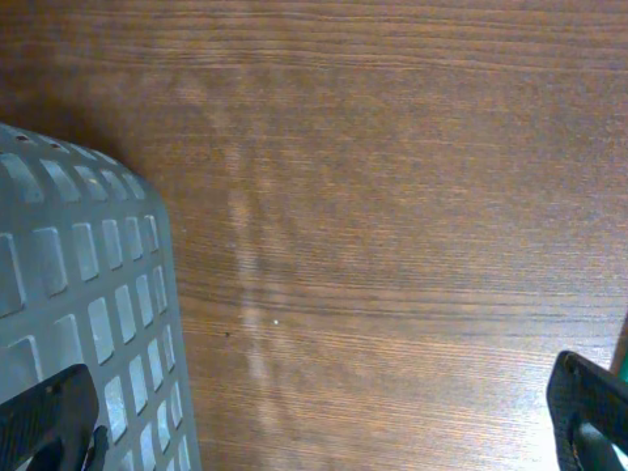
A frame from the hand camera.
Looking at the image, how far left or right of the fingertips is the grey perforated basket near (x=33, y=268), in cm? 10.0 to the left
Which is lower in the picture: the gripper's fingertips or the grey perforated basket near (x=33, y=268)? the gripper's fingertips
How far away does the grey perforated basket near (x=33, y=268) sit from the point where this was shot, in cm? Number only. 15.2
